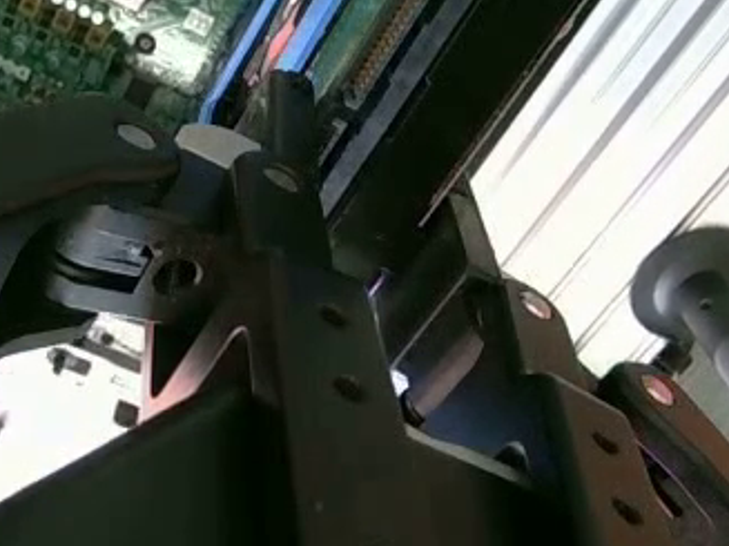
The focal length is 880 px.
**Question:** Who's closer to the camera, the spot at pixel (284, 143) or the spot at pixel (59, 39)?
Options: the spot at pixel (284, 143) | the spot at pixel (59, 39)
**Answer:** the spot at pixel (284, 143)

**Question:** Who's closer to the camera, the spot at pixel (658, 288) or the spot at pixel (509, 457)?
Options: the spot at pixel (658, 288) | the spot at pixel (509, 457)
**Answer:** the spot at pixel (509, 457)

**Question:** How far is the spot at pixel (39, 235) from where the picture was taken?
Options: 2.3 inches | 4.0 inches | 1.4 inches | 6.7 inches
**Answer:** 4.0 inches

**Question:** Under 11 inches from the camera, the spot at pixel (190, 337)?
Options: No | Yes
**Answer:** Yes

**Question:** From where this photo was taken, how far away is the spot at pixel (489, 377)?
Options: 3.0 inches | 11.4 inches | 4.7 inches | 7.3 inches
**Answer:** 4.7 inches

**Question:** If you stretched a string from the spot at pixel (59, 39) straight to the spot at pixel (39, 235), how long would it be?
Options: 14.9 inches | 8.6 inches | 26.0 inches | 45.3 inches
**Answer:** 14.9 inches

